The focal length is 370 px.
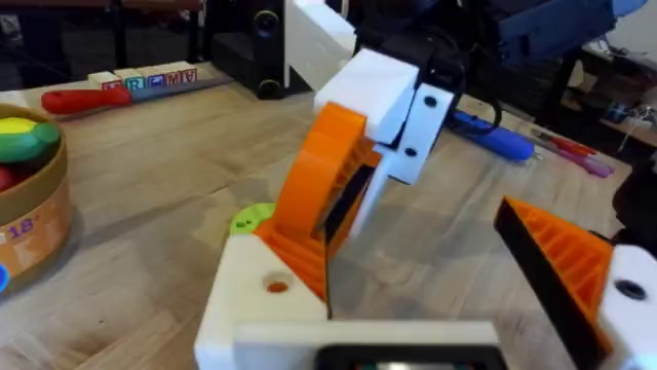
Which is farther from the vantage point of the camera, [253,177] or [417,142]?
[253,177]

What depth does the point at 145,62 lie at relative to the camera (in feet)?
8.087

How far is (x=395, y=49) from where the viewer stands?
7.66 inches

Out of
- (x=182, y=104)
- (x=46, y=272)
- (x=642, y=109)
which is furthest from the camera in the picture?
(x=642, y=109)

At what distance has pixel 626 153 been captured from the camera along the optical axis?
1624 millimetres

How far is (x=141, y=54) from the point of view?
2.556 m

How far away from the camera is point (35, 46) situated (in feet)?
4.074

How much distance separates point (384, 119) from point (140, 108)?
1.560 ft

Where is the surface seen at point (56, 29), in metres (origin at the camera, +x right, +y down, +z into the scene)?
(-0.912, -0.541, 1.267)

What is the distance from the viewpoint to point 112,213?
0.364m

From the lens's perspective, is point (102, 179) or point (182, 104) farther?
point (182, 104)

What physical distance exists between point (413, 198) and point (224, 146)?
0.264 meters

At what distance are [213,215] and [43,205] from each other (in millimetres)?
156

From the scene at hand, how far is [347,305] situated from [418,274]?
9.5 cm

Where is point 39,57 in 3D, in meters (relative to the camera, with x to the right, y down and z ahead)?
(-0.969, -0.446, 1.264)

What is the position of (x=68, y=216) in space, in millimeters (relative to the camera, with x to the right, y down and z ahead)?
(-210, 22, 304)

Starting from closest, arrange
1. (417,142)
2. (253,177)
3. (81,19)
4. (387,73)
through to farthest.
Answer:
(387,73)
(417,142)
(253,177)
(81,19)

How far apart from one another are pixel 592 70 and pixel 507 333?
70.95 inches

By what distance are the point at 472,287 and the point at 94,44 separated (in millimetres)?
2910

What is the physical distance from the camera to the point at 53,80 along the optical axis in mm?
1299

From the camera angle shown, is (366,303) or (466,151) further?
(466,151)

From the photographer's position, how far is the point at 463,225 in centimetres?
48.2

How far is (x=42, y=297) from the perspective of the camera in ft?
0.926
